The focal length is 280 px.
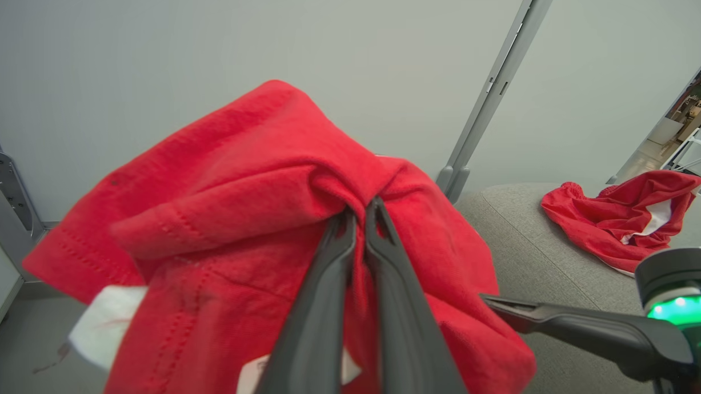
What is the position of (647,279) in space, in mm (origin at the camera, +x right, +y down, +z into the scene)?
(154, 43, 137)

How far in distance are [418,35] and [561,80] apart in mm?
499

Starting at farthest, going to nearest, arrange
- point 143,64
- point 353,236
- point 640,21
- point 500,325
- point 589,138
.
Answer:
point 589,138
point 640,21
point 143,64
point 500,325
point 353,236

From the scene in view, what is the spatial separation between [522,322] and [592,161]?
131.8cm

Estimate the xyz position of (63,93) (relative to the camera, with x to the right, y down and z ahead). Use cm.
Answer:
(-44.9, -16.1, 40.8)

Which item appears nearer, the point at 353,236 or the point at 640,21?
the point at 353,236

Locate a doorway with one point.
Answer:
[694, 112]

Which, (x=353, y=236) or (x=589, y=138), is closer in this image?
(x=353, y=236)

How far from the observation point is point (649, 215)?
1.259 feet

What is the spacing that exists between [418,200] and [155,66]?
0.52m

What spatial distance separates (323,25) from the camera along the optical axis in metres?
0.48

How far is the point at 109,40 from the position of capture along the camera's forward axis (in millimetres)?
390

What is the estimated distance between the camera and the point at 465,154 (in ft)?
2.66

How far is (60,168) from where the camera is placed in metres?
0.47

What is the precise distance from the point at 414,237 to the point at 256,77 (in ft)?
1.63

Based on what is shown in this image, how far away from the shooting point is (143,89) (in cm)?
44.5

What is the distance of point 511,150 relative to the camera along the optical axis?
0.86m

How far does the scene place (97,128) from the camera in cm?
45.6
